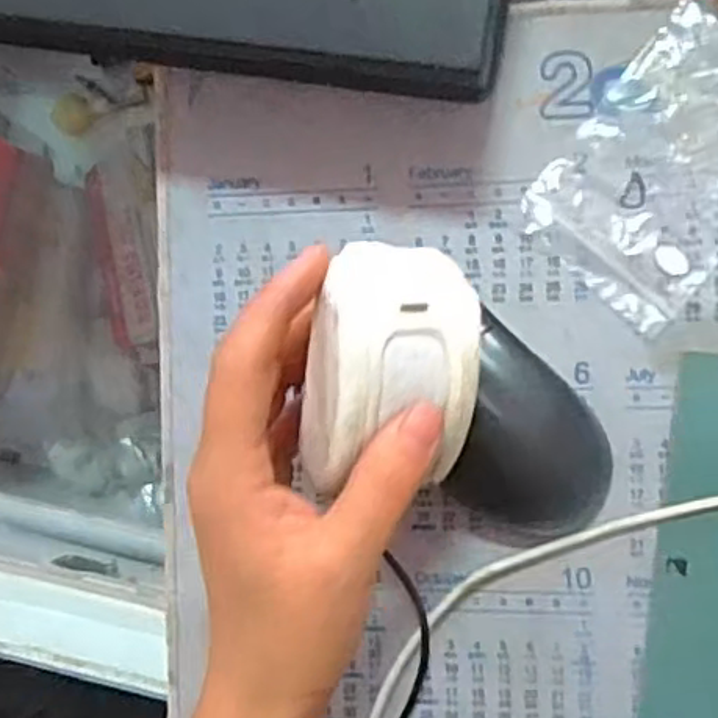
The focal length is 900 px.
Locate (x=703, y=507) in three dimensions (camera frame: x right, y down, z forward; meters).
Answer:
(0.126, 0.054, 0.325)

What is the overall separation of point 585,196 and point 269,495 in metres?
0.163

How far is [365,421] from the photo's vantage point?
0.257m

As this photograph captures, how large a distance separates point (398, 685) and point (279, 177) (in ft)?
0.662

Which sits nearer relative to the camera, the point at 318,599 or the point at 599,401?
the point at 318,599

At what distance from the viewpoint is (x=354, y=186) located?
35.0cm

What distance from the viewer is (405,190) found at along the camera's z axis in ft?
1.133

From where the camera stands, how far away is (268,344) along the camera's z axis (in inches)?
9.94

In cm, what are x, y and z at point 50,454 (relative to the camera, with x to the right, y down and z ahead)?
(-22.1, 6.9, 66.0)

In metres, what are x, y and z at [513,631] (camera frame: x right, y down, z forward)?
(0.060, 0.105, 0.343)

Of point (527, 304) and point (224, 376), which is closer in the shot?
point (224, 376)

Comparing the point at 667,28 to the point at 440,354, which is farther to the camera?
the point at 667,28

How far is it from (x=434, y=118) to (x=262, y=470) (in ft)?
0.515

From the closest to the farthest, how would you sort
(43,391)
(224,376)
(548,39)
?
(224,376)
(548,39)
(43,391)

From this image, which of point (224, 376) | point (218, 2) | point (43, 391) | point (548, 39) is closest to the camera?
point (224, 376)

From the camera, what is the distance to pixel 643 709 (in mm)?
331

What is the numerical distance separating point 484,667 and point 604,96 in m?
0.219

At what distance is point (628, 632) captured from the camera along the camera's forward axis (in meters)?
0.334

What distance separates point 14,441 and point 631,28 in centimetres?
52.2

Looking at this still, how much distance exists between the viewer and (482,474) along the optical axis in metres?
0.337

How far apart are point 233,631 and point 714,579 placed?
0.176 m

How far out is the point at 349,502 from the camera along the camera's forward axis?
0.833ft

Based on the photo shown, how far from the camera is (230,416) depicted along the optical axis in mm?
252
